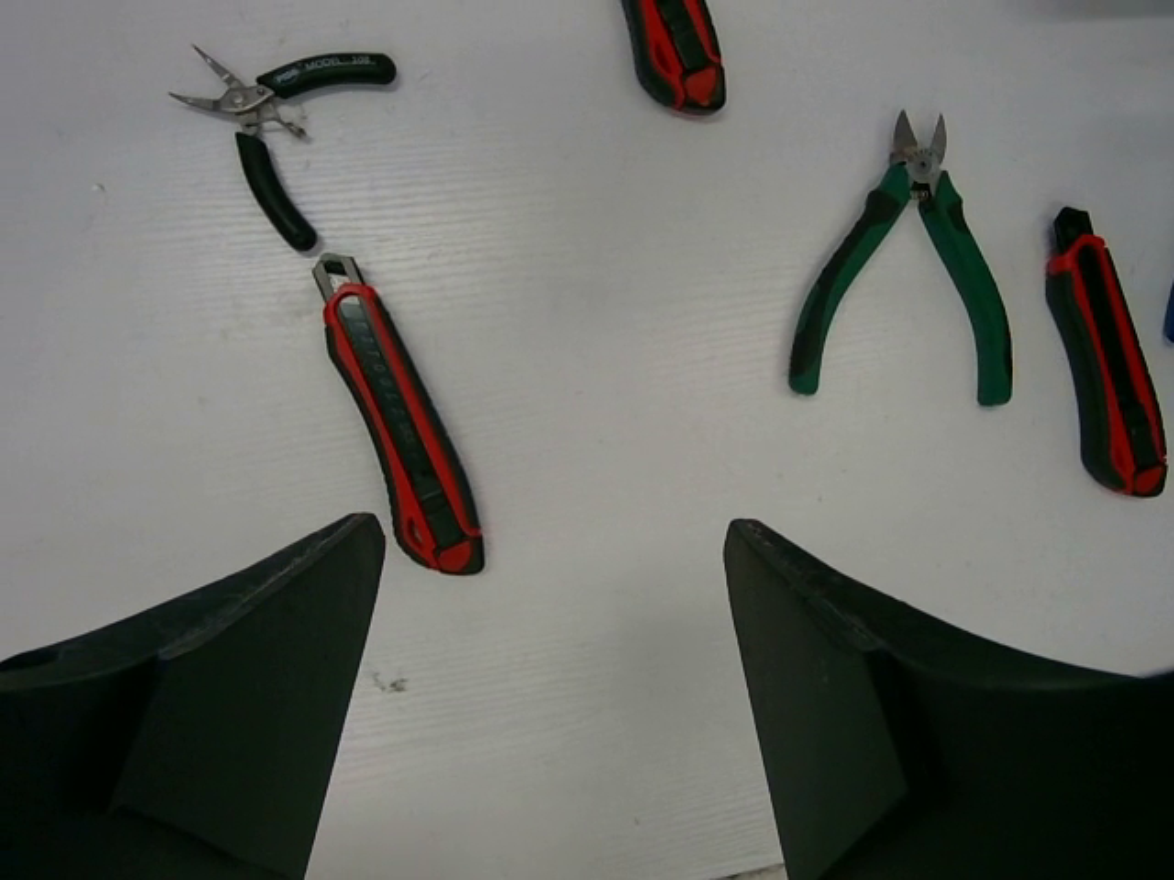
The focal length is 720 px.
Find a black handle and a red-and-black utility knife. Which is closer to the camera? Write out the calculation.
Black handle: at (340, 68), depth ≈ 31.9 cm
Red-and-black utility knife: at (1123, 439), depth ≈ 36.9 cm
Compare the depths: 31.9 < 36.9
Closer: black handle
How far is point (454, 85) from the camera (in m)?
0.335
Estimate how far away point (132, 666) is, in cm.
7.0
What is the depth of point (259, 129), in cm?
32.5
